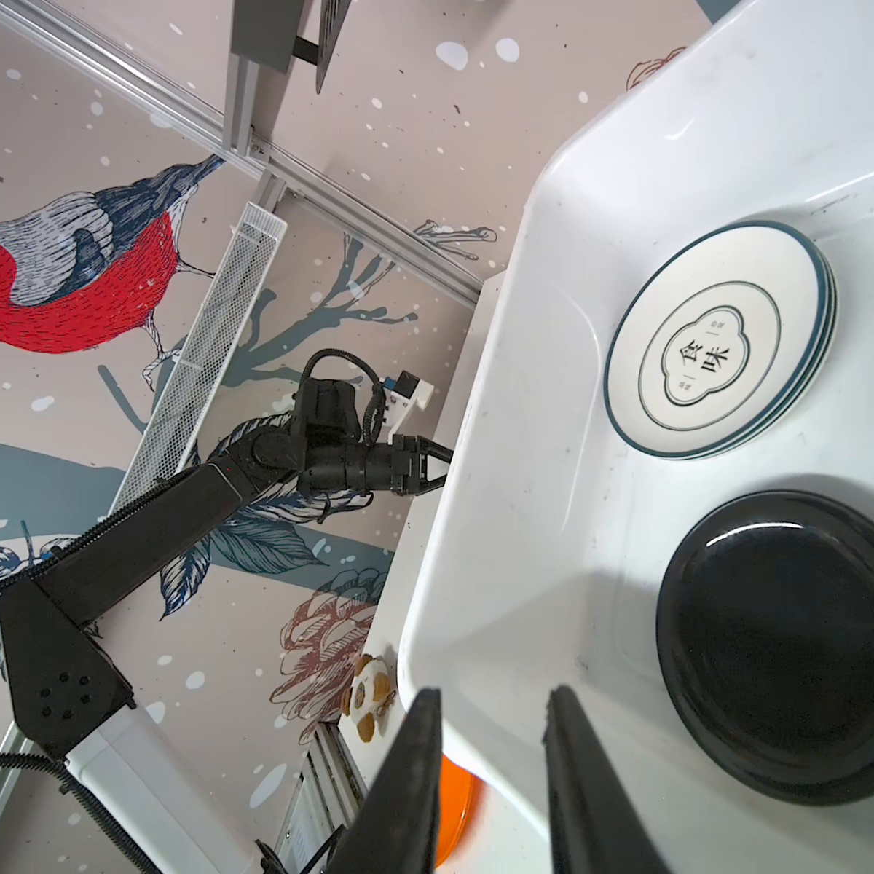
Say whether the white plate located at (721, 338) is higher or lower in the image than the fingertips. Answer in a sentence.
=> The white plate located at (721, 338) is higher in the image.
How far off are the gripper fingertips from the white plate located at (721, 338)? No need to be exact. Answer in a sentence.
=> That's about 0.35 m.
